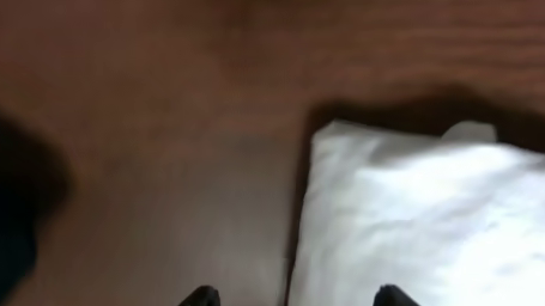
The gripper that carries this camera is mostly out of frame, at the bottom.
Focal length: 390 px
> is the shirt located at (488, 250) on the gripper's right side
yep
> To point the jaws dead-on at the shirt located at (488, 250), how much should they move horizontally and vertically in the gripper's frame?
right: 9.6 cm, down: 5.2 cm
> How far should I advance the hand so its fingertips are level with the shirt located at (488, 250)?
8.7 cm
